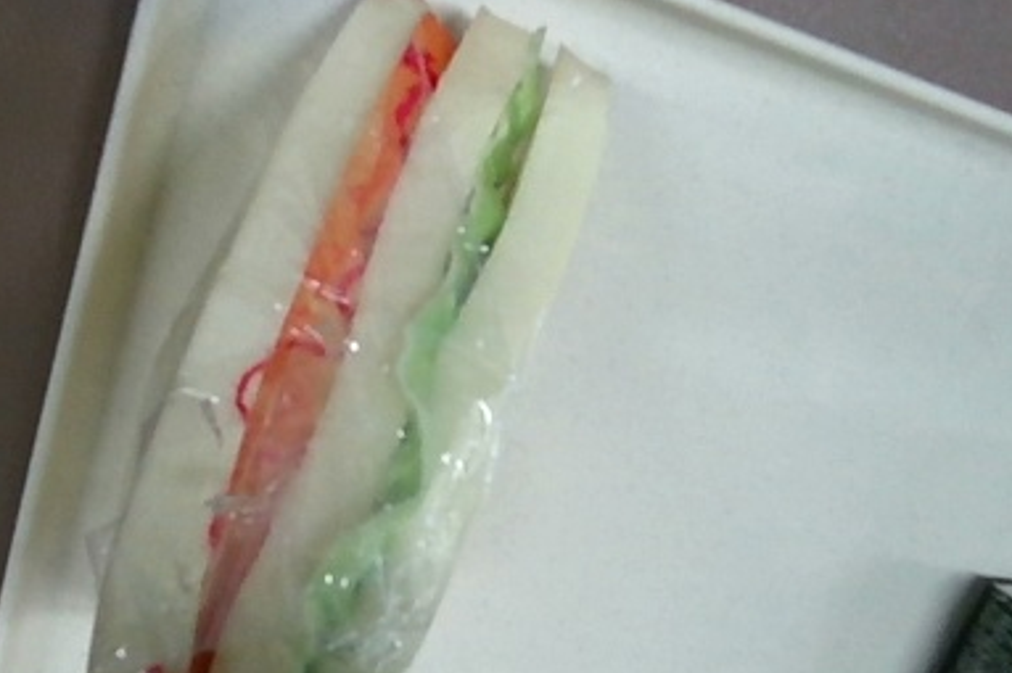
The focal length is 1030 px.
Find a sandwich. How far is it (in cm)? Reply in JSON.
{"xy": [318, 447], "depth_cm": 12.9}
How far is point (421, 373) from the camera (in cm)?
13.1
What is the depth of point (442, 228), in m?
0.135
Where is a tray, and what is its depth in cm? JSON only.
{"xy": [712, 447], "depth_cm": 23.2}
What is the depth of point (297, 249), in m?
0.134
